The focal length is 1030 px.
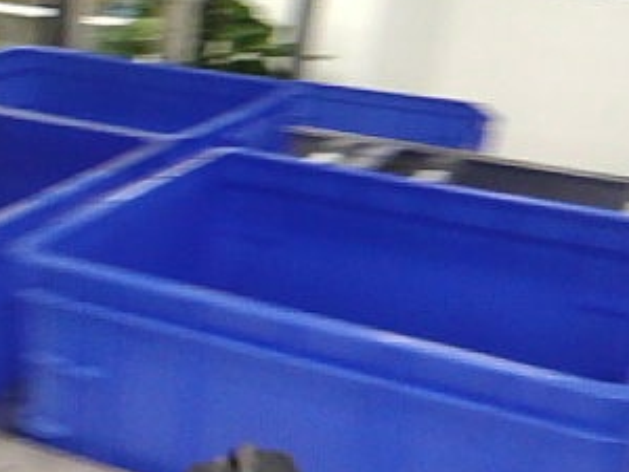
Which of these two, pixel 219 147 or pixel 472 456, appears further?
pixel 219 147

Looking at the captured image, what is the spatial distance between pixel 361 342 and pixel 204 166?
0.364m

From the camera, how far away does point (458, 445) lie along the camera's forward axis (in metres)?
0.611

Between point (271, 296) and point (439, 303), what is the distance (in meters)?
0.159

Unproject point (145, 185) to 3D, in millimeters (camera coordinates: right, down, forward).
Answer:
(-141, -42, 853)

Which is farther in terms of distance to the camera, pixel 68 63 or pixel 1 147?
pixel 68 63

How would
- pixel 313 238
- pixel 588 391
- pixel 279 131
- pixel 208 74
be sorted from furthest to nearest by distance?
pixel 208 74
pixel 279 131
pixel 313 238
pixel 588 391

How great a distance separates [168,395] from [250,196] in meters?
0.315

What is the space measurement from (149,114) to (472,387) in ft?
2.808

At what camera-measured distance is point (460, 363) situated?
0.592 meters

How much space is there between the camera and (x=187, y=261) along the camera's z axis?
0.937 metres

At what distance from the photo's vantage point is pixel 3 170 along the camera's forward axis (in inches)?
42.06

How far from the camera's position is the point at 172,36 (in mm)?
1908

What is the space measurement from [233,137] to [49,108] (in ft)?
1.422

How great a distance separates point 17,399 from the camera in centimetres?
79.6

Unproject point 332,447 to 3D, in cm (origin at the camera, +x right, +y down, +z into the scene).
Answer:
(1.1, 13.2, 64.5)

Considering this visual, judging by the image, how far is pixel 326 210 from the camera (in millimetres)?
934

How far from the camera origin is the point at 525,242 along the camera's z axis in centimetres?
87.7

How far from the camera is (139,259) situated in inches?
33.61

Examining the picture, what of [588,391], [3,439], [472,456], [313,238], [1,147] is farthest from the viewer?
[1,147]

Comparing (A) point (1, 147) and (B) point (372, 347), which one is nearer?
(B) point (372, 347)

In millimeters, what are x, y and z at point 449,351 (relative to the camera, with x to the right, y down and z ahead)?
(77, 66, 602)

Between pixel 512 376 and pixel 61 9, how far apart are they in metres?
1.185
